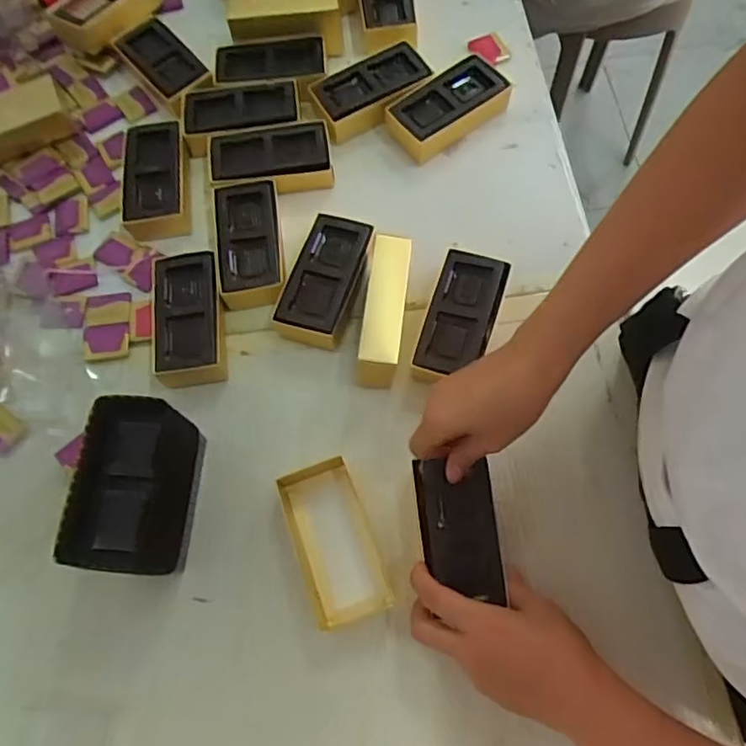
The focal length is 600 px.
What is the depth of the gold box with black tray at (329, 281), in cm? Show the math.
Opposite edges: (344, 218), (302, 343)
Actual span ≈ 11.7 cm
Span in pixels = sqrt((344 - 302)^2 + (343 - 218)^2) = 132 px
Distance = focal length * actual span / span in pixels = 600 * 11.7 / 132 = 53.2 cm
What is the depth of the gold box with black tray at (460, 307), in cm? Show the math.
Opposite edges: (475, 253), (432, 381)
Actual span ≈ 11.4 cm
Span in pixels = sqrt((475 - 432)^2 + (381 - 253)^2) = 135 px
Distance = focal length * actual span / span in pixels = 600 * 11.4 / 135 = 50.7 cm
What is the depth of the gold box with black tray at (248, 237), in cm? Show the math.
Opposite edges: (241, 182), (255, 307)
Actual span ≈ 11.5 cm
Span in pixels = sqrt((255 - 241)^2 + (307 - 182)^2) = 126 px
Distance = focal length * actual span / span in pixels = 600 * 11.5 / 126 = 54.8 cm
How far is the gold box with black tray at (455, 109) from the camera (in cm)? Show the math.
Opposite edges: (396, 142), (502, 74)
Actual span ≈ 12.3 cm
Span in pixels = sqrt((502 - 396)^2 + (142 - 74)^2) = 126 px
Distance = focal length * actual span / span in pixels = 600 * 12.3 / 126 = 58.6 cm
